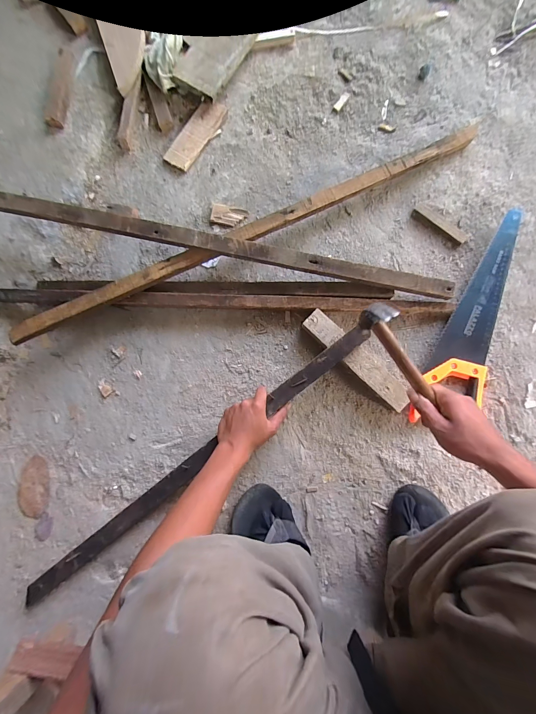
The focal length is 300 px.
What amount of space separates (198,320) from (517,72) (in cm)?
86.7

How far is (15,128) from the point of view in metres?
0.673

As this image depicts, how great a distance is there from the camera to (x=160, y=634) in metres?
0.163

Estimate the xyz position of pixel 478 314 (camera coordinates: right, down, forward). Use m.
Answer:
(0.394, -0.080, 0.559)

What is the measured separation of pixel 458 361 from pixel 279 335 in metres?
0.337

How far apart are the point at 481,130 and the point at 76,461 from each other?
1071 mm

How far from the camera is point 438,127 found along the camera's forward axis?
2.077 ft

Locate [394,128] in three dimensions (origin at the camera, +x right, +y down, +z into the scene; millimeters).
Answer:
(275, -495, 648)

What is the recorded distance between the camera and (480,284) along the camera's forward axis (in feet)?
1.854

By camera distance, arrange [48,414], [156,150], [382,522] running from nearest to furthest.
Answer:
[382,522] → [48,414] → [156,150]

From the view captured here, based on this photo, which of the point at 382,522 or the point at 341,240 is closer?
the point at 382,522

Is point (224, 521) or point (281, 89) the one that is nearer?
point (224, 521)

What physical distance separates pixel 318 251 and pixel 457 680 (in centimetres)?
61.1

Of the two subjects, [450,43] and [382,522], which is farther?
[450,43]

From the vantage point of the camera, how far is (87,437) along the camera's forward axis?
0.608m

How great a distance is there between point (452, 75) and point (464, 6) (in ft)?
0.552

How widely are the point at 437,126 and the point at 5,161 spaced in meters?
0.945

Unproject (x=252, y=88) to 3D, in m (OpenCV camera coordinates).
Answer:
(-0.035, -0.610, 0.678)

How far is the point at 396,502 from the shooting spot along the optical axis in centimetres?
53.3

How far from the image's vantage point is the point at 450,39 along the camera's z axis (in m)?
0.656

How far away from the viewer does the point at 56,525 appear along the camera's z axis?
583 mm

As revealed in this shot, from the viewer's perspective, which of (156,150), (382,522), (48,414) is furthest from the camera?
(156,150)

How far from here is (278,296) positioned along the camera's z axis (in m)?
0.582
